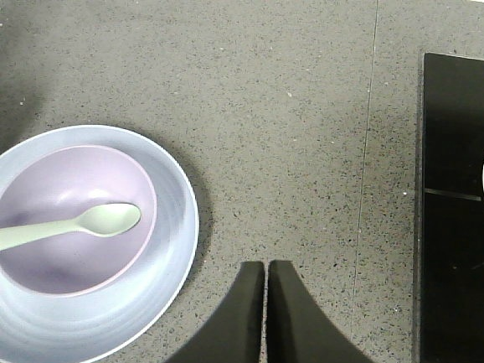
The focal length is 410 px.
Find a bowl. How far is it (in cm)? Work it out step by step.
Pixel: (73, 179)
Edges: (78, 146), (78, 294)
Span in pixels = 294 - 146 = 148 px
Real span ≈ 13.2 cm
Depth = focal length × real span / span in pixels = 410 × 13.2 / 148 = 36.6 cm
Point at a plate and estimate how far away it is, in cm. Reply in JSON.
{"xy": [48, 333], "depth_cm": 34.3}
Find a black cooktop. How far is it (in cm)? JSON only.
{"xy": [477, 306], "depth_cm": 37.2}
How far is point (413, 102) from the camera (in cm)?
47.8
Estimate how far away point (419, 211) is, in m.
0.417
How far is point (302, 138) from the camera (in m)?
0.452
